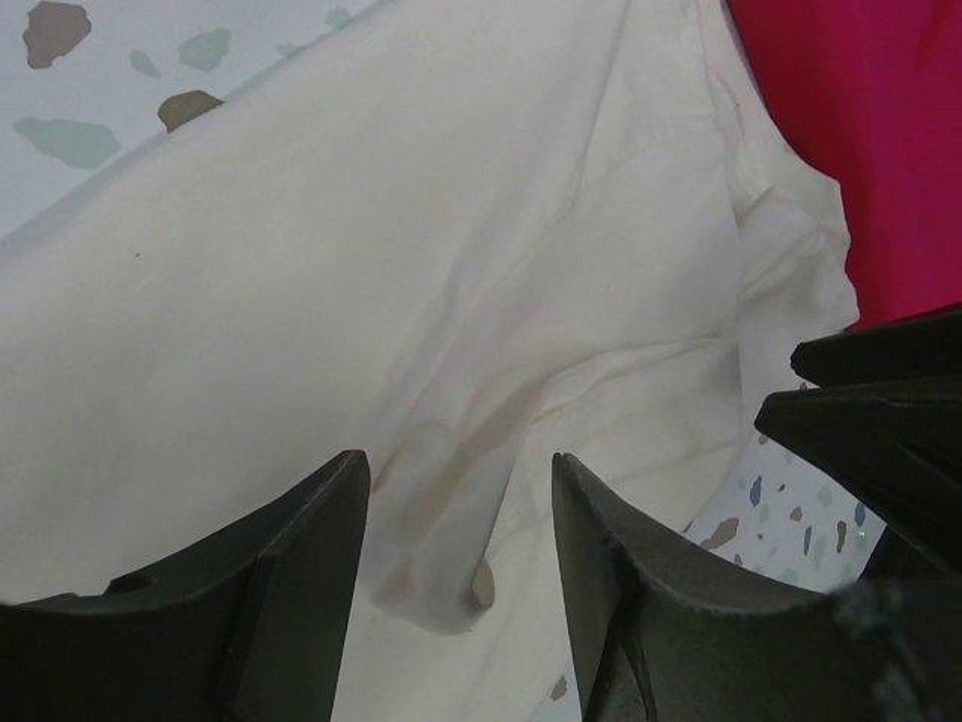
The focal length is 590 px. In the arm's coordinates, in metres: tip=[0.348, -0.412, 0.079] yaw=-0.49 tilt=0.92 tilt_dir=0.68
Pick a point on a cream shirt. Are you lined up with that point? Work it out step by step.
Cream shirt: at (376, 271)
Where the gripper would land if lowered vertically: (381, 432)
Gap right in the picture ≈ -0.002 m
Gap up in the picture ≈ 0.055 m
Picture right, in the arm's axes = (cos(yaw), sin(yaw)) = (cos(-0.49), sin(-0.49)) = (0.882, -0.471)
Picture up, in the arm's axes = (-sin(yaw), cos(yaw)) = (0.471, 0.882)
Move = gap right · picture right + gap up · picture up = -0.002 · (0.882, -0.471) + 0.055 · (0.471, 0.882) = (0.024, 0.049) m
New position = tip + move = (0.348, -0.412) + (0.024, 0.049) = (0.372, -0.363) m
Length of the move = √(0.024² + 0.049²) = 0.055 m
Lined up (within 0.02 m)? 0.055 ≥ 0.02, so no
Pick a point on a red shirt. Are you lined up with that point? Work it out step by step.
Red shirt: at (872, 136)
Where the gripper would land if lowered vertically: (381, 432)
Gap right in the picture ≈ 0.231 m
Gap up in the picture ≈ 0.132 m
Picture right, in the arm's axes = (cos(yaw), sin(yaw)) = (cos(-0.49), sin(-0.49)) = (0.882, -0.471)
Picture up, in the arm's axes = (-sin(yaw), cos(yaw)) = (0.471, 0.882)
Move = gap right · picture right + gap up · picture up = 0.231 · (0.882, -0.471) + 0.132 · (0.471, 0.882) = (0.266, 0.008) m
New position = tip + move = (0.348, -0.412) + (0.266, 0.008) = (0.614, -0.404) m
Length of the move = √(0.266² + 0.008²) = 0.266 m
Lined up (within 0.02 m)? 0.266 ≥ 0.02, so no
